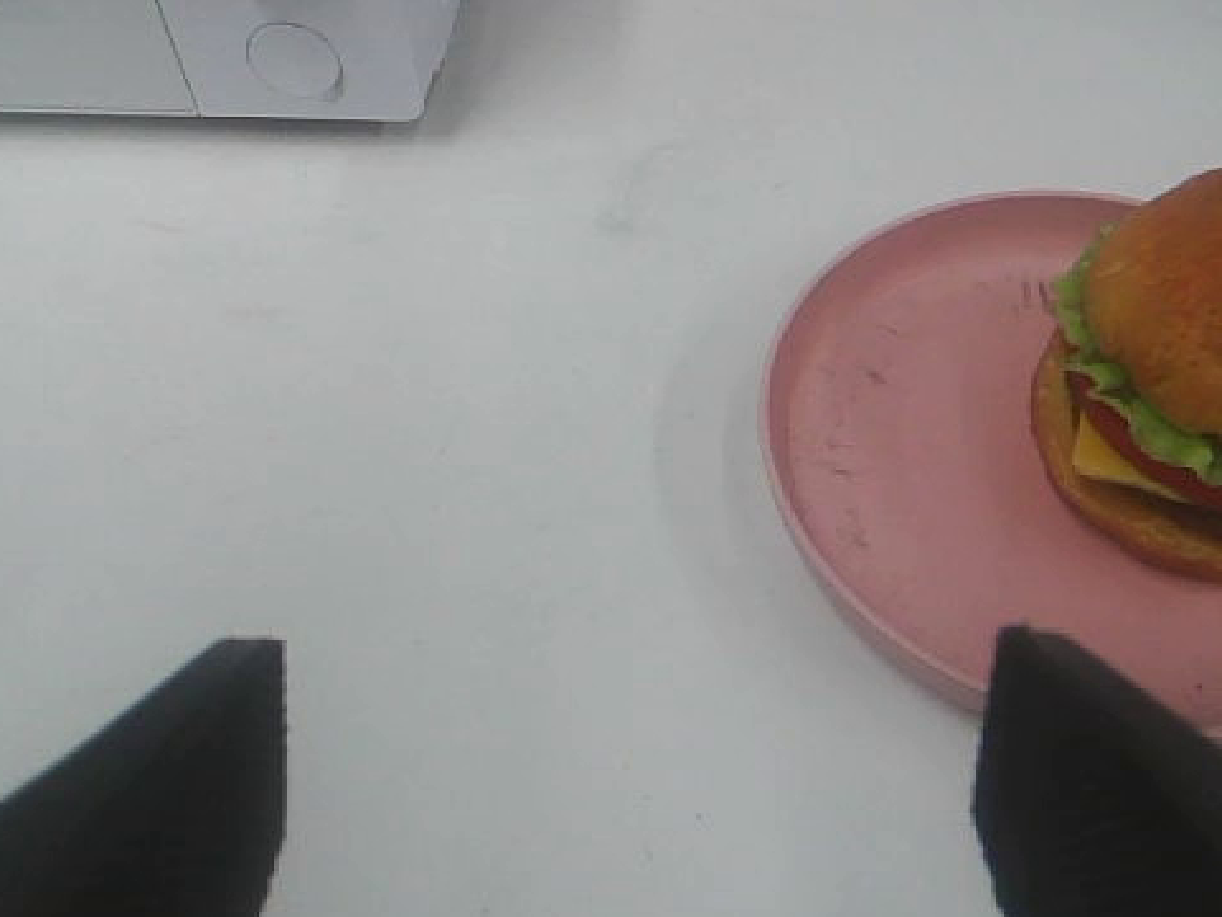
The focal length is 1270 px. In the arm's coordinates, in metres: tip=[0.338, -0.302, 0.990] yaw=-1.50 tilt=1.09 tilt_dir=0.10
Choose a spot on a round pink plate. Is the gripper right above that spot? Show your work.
Round pink plate: at (913, 468)
Where the gripper would land: below the image
Offset right in the image ≈ 0.089 m
Offset up in the image ≈ 0.199 m
Image right, in the arm's axes = (cos(yaw), sin(yaw)) = (cos(-1.50), sin(-1.50)) = (0.071, -0.997)
Image up, in the arm's axes = (-sin(yaw), cos(yaw)) = (0.997, 0.071)
Move = offset right × image right + offset up × image up = 0.089 × (0.071, -0.997) + 0.199 × (0.997, 0.071) = (0.205, -0.075) m
Target = tip + move = (0.338, -0.302) + (0.205, -0.075) = (0.543, -0.377) m
Distance to move = √(0.205² + (-0.075)²) = 0.218 m
Lined up (within 0.02 m)? 0.218 ≥ 0.02, so no
